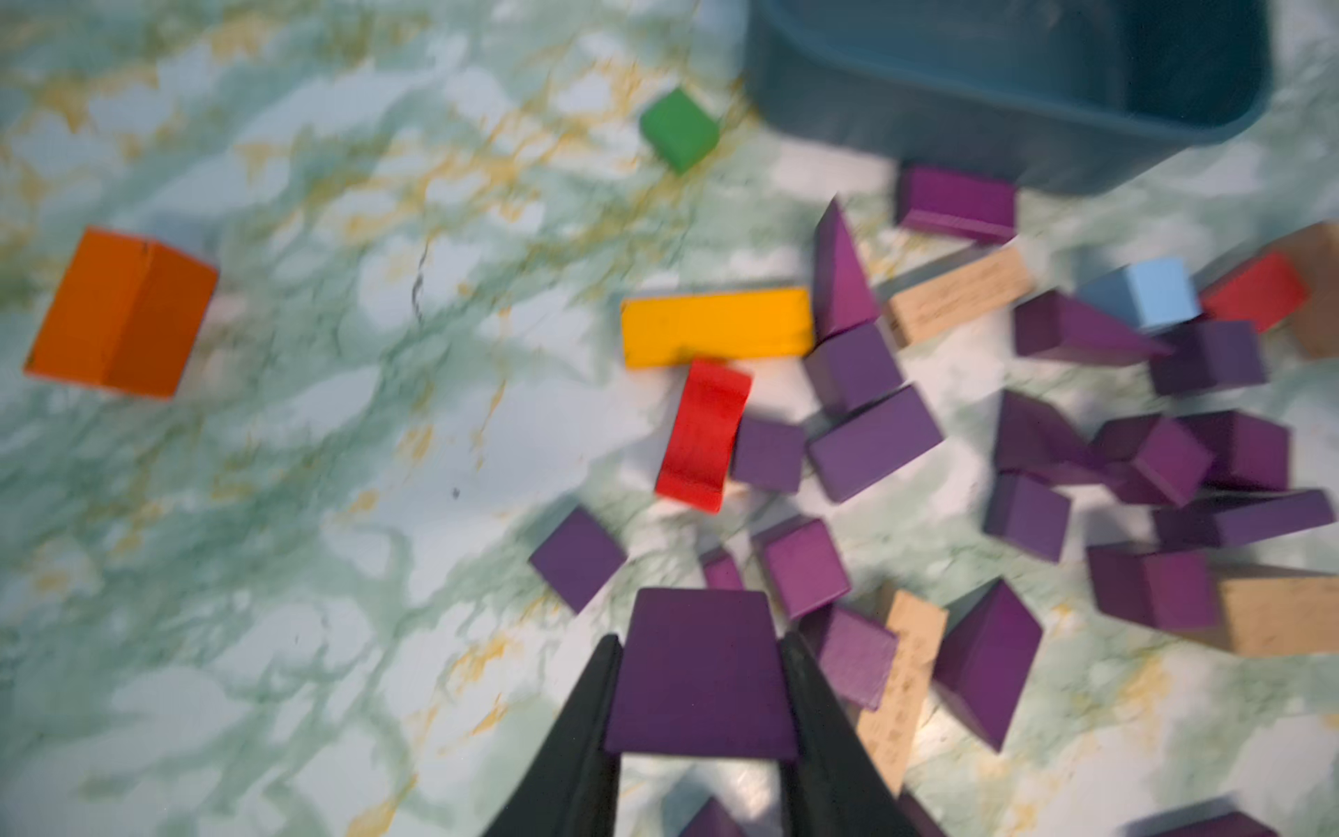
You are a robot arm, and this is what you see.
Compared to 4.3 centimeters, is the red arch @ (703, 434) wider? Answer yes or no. No
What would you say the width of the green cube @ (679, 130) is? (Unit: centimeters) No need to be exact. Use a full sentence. Width-wise, the green cube @ (679, 130) comes in at 4 centimeters.
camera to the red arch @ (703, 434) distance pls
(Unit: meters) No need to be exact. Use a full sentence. In camera coordinates, the red arch @ (703, 434) has a depth of 0.21 meters.
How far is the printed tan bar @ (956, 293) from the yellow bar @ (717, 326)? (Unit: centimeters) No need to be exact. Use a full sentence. The distance separating the printed tan bar @ (956, 293) and the yellow bar @ (717, 326) is roughly 12 centimeters.
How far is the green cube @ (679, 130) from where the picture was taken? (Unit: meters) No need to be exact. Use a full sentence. The green cube @ (679, 130) has a depth from the camera of 0.24 meters.
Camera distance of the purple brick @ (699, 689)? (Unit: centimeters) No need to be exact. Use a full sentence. The camera sees the purple brick @ (699, 689) at a depth of 8 centimeters.
